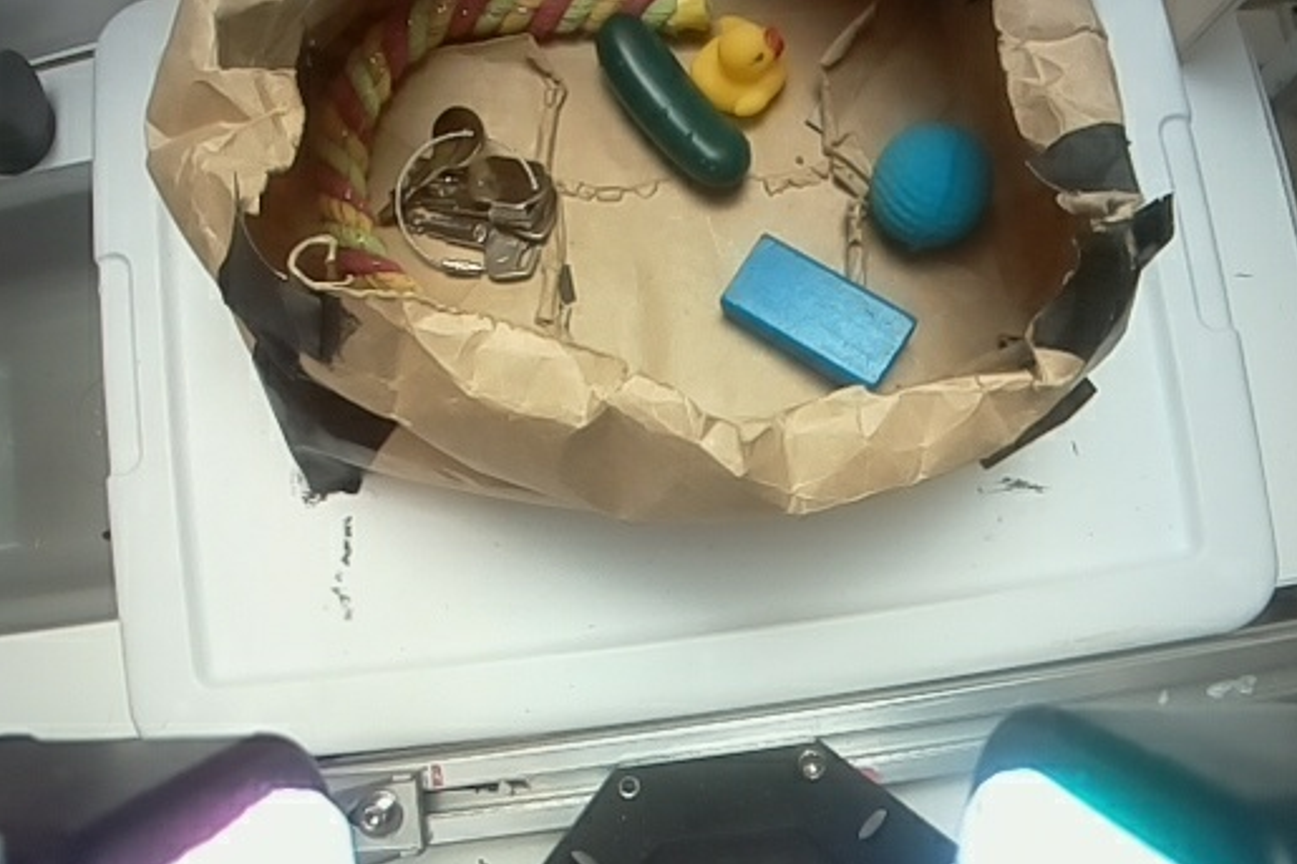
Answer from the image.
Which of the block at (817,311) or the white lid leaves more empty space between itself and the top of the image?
the white lid

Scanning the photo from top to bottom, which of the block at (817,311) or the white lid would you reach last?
the white lid

